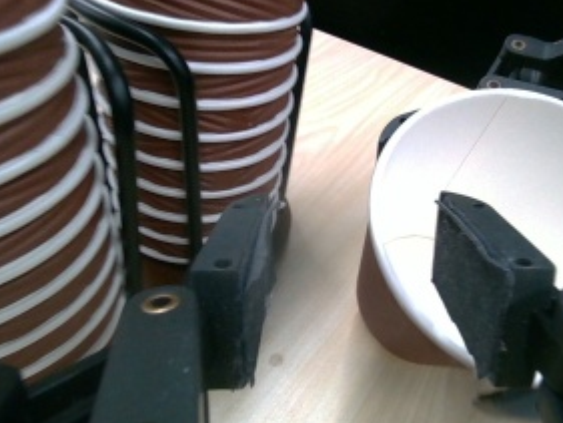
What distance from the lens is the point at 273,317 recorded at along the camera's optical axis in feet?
0.716

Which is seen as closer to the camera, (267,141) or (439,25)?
(267,141)

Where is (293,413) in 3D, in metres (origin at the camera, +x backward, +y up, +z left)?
(-0.184, -0.085, -0.005)

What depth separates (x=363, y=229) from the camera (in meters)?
0.273

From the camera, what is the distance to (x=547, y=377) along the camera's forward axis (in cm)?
6.8

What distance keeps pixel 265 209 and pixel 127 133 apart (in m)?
0.054

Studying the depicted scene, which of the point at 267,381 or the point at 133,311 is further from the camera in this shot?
the point at 267,381

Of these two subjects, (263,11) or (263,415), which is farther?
(263,415)

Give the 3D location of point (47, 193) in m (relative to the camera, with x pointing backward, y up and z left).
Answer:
(-0.117, 0.005, 0.060)

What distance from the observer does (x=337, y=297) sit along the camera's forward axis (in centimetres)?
23.1

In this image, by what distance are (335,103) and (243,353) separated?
348 millimetres

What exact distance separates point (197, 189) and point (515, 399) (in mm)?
174

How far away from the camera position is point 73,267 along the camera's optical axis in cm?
13.6

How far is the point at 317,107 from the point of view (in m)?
0.388

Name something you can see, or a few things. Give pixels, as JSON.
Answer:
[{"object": "single brown cup", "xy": [539, 191]}]

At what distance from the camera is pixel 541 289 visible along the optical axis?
0.069 m

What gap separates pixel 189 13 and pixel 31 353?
11.8cm

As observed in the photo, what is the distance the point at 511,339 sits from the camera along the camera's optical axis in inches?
2.84
